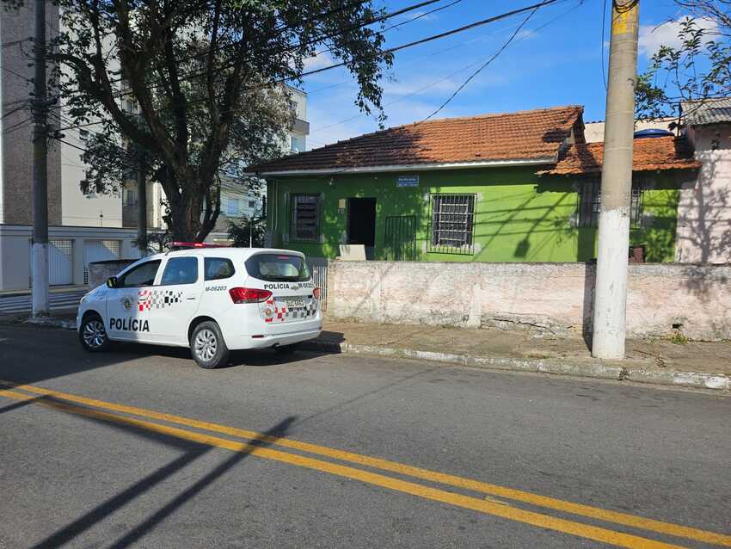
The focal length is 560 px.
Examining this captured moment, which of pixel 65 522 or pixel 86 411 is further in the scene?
pixel 86 411

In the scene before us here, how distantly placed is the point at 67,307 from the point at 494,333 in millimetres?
13840

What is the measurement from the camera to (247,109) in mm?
18391

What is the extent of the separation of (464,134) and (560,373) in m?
8.91

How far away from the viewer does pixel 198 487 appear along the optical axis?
3.76 meters

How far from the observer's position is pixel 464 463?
420cm

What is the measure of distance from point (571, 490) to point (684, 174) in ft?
33.1

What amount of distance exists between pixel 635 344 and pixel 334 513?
726 centimetres

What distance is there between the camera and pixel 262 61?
12992 millimetres

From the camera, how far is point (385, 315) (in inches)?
465

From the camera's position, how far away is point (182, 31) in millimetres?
14359

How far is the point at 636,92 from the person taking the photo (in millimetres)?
8586

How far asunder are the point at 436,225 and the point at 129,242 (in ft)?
77.7

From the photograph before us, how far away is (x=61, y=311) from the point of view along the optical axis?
15.8 meters

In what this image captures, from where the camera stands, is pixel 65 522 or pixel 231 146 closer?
pixel 65 522

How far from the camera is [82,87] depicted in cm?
1268

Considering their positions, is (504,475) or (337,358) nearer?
(504,475)

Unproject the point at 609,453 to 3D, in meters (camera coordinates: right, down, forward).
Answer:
(1.95, 1.43, 4.45)

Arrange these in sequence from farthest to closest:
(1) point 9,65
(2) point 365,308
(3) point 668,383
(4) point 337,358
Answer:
(1) point 9,65
(2) point 365,308
(4) point 337,358
(3) point 668,383

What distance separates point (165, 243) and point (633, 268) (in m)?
17.4

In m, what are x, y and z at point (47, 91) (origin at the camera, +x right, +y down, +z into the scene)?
(-8.26, -4.75, 14.45)

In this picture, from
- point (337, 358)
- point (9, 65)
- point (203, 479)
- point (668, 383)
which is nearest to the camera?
point (203, 479)

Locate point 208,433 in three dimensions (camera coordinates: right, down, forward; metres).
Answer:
(-1.38, 1.39, 4.88)
